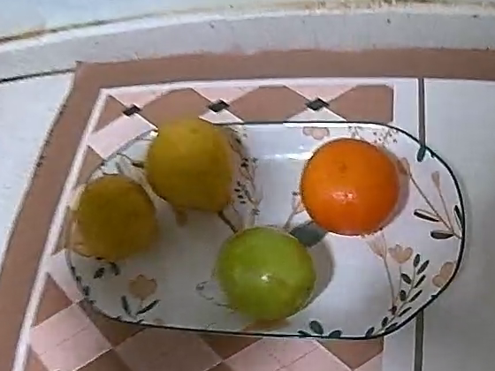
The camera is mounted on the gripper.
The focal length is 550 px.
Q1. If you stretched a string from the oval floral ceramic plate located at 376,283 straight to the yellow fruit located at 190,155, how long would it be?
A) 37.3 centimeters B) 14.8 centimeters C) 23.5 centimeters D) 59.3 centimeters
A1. B) 14.8 centimeters

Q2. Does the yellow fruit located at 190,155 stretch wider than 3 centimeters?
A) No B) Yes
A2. B) Yes

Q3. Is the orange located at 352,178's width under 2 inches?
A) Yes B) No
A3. B) No

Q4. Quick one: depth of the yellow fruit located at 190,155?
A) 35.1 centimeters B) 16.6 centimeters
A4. A) 35.1 centimeters

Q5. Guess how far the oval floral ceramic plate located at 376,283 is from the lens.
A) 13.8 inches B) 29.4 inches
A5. A) 13.8 inches

